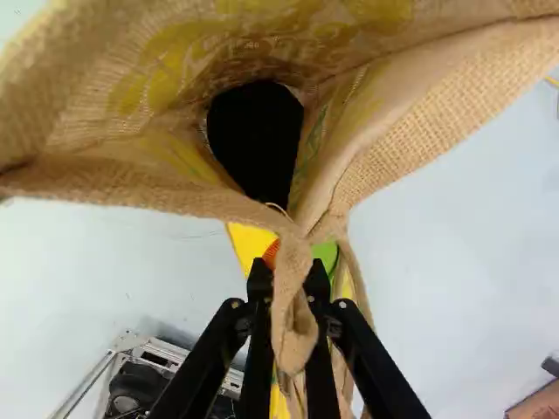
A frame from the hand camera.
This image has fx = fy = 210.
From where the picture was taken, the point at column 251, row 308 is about 129 mm away.
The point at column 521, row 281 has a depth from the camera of 504 mm.
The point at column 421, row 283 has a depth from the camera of 494 mm.
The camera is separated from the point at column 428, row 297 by 507 mm.
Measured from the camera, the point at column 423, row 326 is 534 mm away.
